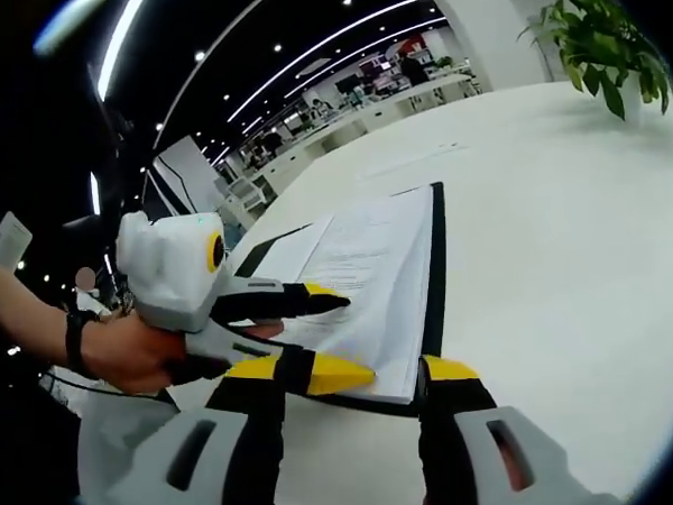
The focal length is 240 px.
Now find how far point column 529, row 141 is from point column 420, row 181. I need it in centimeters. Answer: 23.0
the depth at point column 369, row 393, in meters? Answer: 0.151
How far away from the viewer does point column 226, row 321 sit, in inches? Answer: 7.4
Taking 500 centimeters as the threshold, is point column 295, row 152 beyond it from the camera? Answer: Nope.
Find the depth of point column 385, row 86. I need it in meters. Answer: 3.985
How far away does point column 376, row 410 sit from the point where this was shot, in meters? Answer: 0.147
